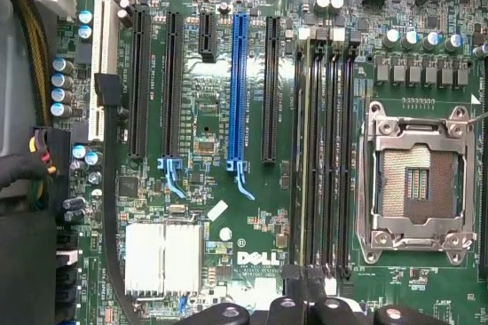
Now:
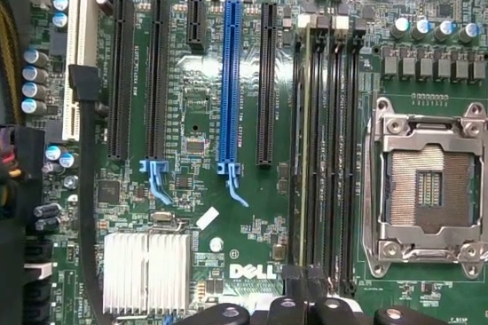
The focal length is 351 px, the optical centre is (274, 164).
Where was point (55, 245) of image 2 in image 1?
[80, 234]
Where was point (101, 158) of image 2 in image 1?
[121, 156]
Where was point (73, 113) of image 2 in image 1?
[97, 116]
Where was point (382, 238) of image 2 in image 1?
[375, 228]
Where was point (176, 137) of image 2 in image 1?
[188, 137]
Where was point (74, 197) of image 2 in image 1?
[98, 191]
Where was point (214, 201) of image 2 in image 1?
[223, 195]
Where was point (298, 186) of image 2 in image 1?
[299, 181]
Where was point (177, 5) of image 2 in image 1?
[189, 18]
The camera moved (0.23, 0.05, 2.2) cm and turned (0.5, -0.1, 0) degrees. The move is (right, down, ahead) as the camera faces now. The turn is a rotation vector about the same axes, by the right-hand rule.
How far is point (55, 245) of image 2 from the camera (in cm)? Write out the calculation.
Same point in image 1: (80, 234)
Lens distortion: small
Without the rotation = (80, 234) rotated by (-0.5, 0.1, 0) degrees = (80, 237)
Shift in x = 80 - 55 = 25 px
Pixels from centre = 80 - 274 = -194 px
Depth = (focal length · move right - pixels from centre · move ahead) / shift = (351 · 0.23 - (-194) · 2.2) / 25 = (80.73 - (-426.8)) / 25 = 507.53 / 25 = 20.3 cm
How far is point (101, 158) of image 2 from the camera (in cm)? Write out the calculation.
Same point in image 1: (121, 156)
Lens distortion: small
Without the rotation = (121, 156) rotated by (-0.5, 0.1, 0) degrees = (122, 159)
Shift in x = 122 - 101 = 21 px
Pixels from centre = 122 - 274 = -152 px
Depth = (focal length · move right - pixels from centre · move ahead) / shift = (351 · 0.23 - (-152) · 2.2) / 21 = (80.73 - (-334.4)) / 21 = 415.13 / 21 = 19.8 cm
